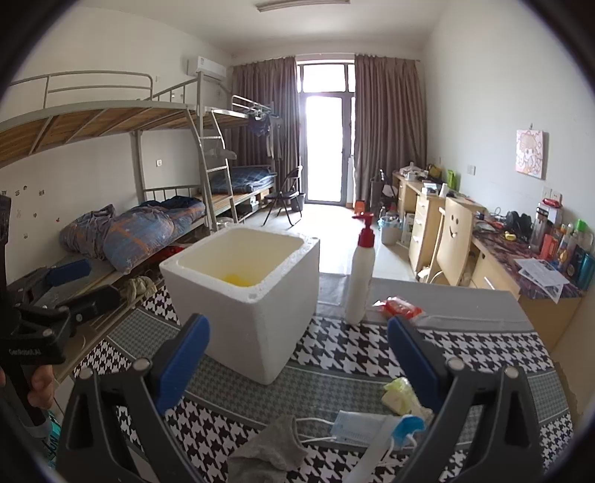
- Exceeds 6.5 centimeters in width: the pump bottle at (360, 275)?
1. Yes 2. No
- 2
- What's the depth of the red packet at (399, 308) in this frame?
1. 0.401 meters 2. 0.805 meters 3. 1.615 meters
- 1
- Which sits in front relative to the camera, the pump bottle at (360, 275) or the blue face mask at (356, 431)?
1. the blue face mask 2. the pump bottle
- 1
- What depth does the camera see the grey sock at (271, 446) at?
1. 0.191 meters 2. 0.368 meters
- 1
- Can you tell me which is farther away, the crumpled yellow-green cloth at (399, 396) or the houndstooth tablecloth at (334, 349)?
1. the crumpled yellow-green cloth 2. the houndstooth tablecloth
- 2
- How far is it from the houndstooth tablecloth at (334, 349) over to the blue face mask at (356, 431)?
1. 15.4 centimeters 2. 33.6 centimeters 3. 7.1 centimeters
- 1
